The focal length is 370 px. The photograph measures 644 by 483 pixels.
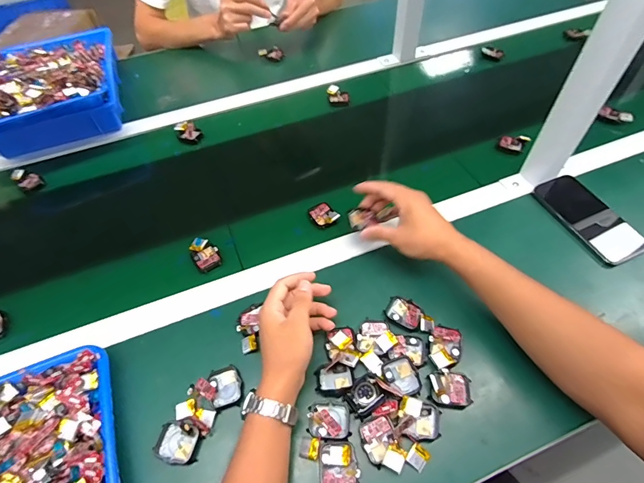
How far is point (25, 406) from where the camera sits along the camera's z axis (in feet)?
1.351

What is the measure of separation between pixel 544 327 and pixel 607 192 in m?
0.305

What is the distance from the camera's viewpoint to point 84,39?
0.825m

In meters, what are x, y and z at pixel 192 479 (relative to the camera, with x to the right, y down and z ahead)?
(-0.135, 0.247, 0.387)

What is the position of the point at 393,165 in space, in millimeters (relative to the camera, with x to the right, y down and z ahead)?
(220, -234, 1147)

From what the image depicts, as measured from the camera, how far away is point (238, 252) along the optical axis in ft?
1.814

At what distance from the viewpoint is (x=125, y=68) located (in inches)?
34.44

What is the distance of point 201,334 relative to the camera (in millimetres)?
478

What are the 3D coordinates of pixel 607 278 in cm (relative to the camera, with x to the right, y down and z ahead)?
(38.5, 5.0, 50.3)

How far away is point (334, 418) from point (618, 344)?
293 mm

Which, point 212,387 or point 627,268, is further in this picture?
point 627,268

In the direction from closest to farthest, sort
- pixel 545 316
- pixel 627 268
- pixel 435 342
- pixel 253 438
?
pixel 253 438
pixel 545 316
pixel 435 342
pixel 627 268

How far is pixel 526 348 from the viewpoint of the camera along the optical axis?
418mm

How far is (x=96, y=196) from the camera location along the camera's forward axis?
29.68 inches

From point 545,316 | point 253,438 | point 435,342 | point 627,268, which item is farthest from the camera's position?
point 627,268

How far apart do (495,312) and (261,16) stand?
0.762 metres

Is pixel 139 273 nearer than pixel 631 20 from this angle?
No

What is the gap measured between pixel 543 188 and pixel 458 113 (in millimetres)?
503

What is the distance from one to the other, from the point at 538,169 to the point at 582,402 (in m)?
0.349

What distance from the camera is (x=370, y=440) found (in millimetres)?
393

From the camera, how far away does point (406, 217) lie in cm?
46.4

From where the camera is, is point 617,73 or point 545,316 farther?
point 617,73

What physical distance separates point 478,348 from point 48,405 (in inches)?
19.59
